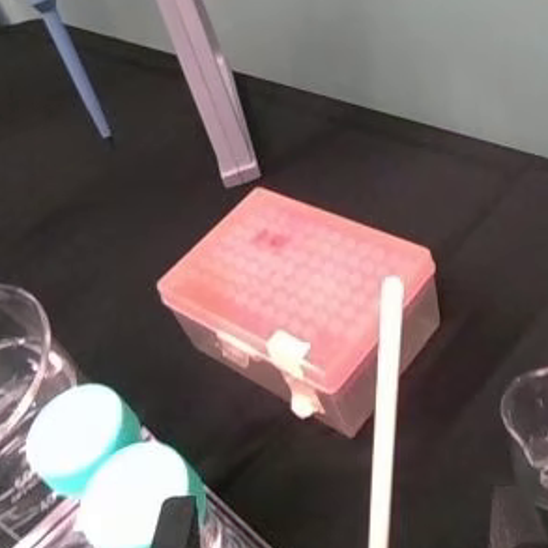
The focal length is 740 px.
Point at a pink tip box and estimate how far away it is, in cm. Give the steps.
Location: (272, 292)
Opposite edges: (250, 376), (354, 220)
Apparent span = sqrt((354 - 250)^2 + (376 - 220)^2) = 187 px
Actual span: about 9.2 cm
Depth = focal length * actual span / apparent span = 740 * 9.2 / 187 = 36.4 cm
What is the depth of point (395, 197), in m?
0.456
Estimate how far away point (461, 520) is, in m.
0.307
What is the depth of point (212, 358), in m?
0.402
